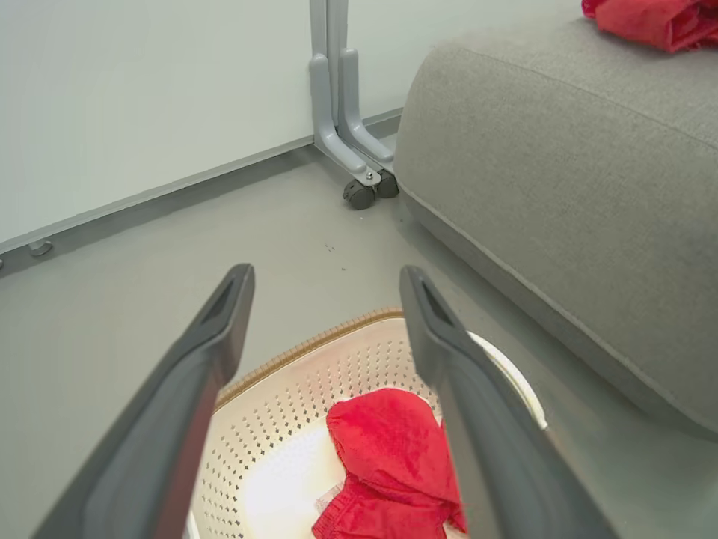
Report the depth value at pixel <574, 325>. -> Around 450 mm.
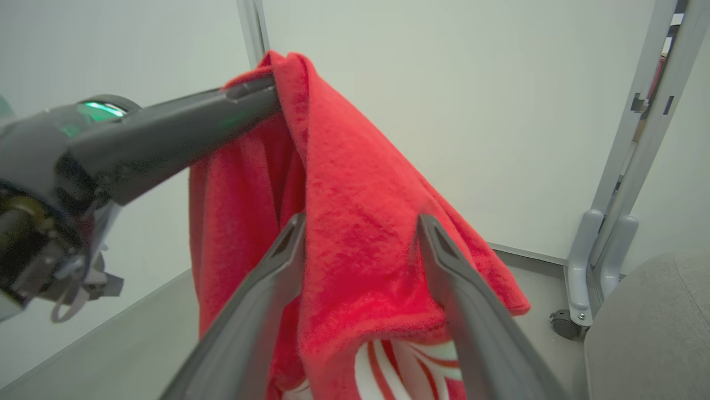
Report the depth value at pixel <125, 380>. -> Around 577 mm.
